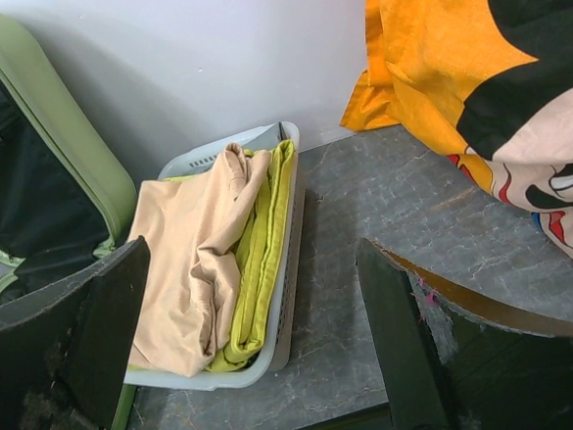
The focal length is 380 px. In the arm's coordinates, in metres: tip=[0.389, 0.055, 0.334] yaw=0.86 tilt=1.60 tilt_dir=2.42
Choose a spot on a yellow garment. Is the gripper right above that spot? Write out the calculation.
Yellow garment: pixel (261, 248)
Spot straight below the gripper: (435, 414)
Error right in the image ≈ -0.109 m
Error up in the image ≈ 0.150 m
Image right, in the arm's axes = (cos(yaw), sin(yaw)) = (cos(0.86), sin(0.86)) = (0.652, 0.758)
Image up, in the arm's axes = (-sin(yaw), cos(yaw)) = (-0.758, 0.652)
Move = error right × image right + error up × image up = -0.109 × (0.652, 0.758) + 0.150 × (-0.758, 0.652) = (-0.185, 0.015) m
Target = tip + move = (0.389, 0.055) + (-0.185, 0.015) = (0.204, 0.070) m
Distance to move = √((-0.185)² + 0.015²) = 0.186 m
Lined up (within 0.02 m)? 0.186 ≥ 0.02, so no
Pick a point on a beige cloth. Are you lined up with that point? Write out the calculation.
Beige cloth: pixel (191, 219)
Spot straight below the gripper: (435, 414)
Error right in the image ≈ -0.214 m
Error up in the image ≈ 0.230 m
Image right, in the arm's axes = (cos(yaw), sin(yaw)) = (cos(0.86), sin(0.86)) = (0.652, 0.758)
Image up, in the arm's axes = (-sin(yaw), cos(yaw)) = (-0.758, 0.652)
Move = error right × image right + error up × image up = -0.214 × (0.652, 0.758) + 0.230 × (-0.758, 0.652) = (-0.314, -0.012) m
Target = tip + move = (0.389, 0.055) + (-0.314, -0.012) = (0.075, 0.043) m
Distance to move = √((-0.314)² + (-0.012)²) = 0.314 m
Lined up (within 0.02 m)? 0.314 ≥ 0.02, so no
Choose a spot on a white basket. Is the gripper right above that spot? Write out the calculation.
White basket: pixel (275, 337)
Spot straight below the gripper: (435, 414)
Error right in the image ≈ -0.108 m
Error up in the image ≈ 0.059 m
Image right, in the arm's axes = (cos(yaw), sin(yaw)) = (cos(0.86), sin(0.86)) = (0.652, 0.758)
Image up, in the arm's axes = (-sin(yaw), cos(yaw)) = (-0.758, 0.652)
Move = error right × image right + error up × image up = -0.108 × (0.652, 0.758) + 0.059 × (-0.758, 0.652) = (-0.115, -0.043) m
Target = tip + move = (0.389, 0.055) + (-0.115, -0.043) = (0.274, 0.012) m
Distance to move = √((-0.115)² + (-0.043)²) = 0.123 m
Lined up (within 0.02 m)? 0.123 ≥ 0.02, so no
